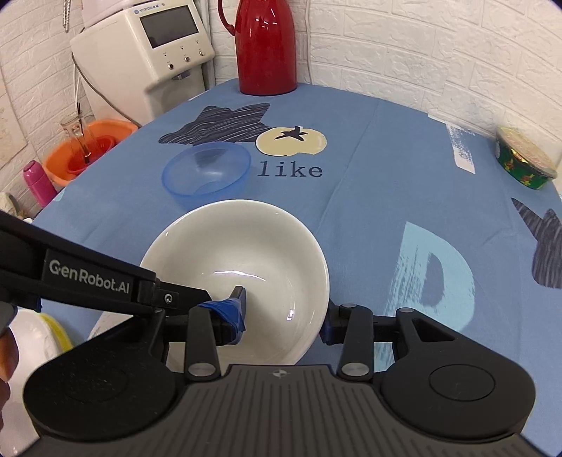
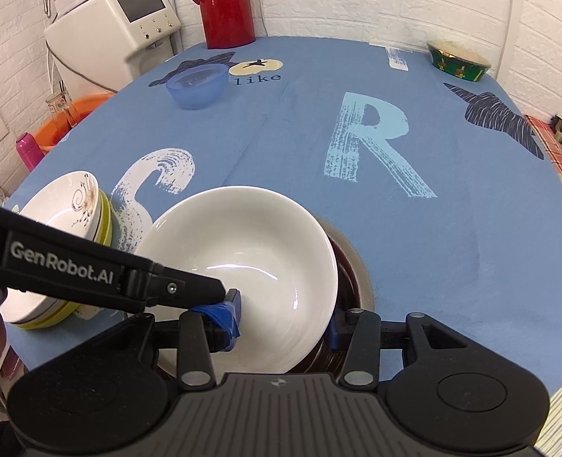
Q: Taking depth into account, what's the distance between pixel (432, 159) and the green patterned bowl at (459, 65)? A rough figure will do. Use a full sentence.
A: The direct distance between pixel (432, 159) and the green patterned bowl at (459, 65) works out to 368 millimeters.
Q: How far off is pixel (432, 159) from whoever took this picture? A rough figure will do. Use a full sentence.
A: Pixel (432, 159) is at a depth of 275 millimeters.
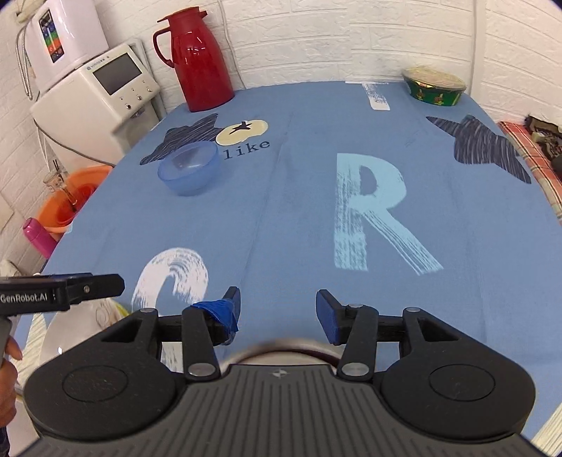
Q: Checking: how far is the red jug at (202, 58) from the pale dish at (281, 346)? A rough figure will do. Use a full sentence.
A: The estimated distance from the pale dish at (281, 346) to the red jug at (202, 58) is 668 millimeters.
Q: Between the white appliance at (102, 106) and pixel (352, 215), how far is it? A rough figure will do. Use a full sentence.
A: Pixel (352, 215) and the white appliance at (102, 106) sit about 687 millimeters from each other.
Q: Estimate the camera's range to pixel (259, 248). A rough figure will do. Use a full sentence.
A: The z-distance from the camera to pixel (259, 248) is 294 millimeters.
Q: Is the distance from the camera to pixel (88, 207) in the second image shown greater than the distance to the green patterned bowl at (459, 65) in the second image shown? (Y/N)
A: N
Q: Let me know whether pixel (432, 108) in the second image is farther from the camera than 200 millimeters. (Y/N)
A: Y
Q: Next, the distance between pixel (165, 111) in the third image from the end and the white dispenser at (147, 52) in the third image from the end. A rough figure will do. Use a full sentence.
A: The Euclidean distance from pixel (165, 111) in the third image from the end to the white dispenser at (147, 52) in the third image from the end measures 195 millimeters.
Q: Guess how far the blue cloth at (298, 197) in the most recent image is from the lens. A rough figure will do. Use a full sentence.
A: The blue cloth at (298, 197) in the most recent image appears at a camera distance of 335 millimeters.
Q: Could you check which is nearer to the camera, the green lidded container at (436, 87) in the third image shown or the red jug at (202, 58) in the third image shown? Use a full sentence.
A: Between the green lidded container at (436, 87) in the third image shown and the red jug at (202, 58) in the third image shown, the one more in the foreground is the green lidded container.
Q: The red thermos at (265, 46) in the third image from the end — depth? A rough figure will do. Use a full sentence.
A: The red thermos at (265, 46) in the third image from the end has a depth from the camera of 452 millimeters.
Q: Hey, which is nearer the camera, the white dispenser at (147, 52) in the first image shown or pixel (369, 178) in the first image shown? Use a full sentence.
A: For the white dispenser at (147, 52) in the first image shown versus pixel (369, 178) in the first image shown, closer to the camera is pixel (369, 178) in the first image shown.
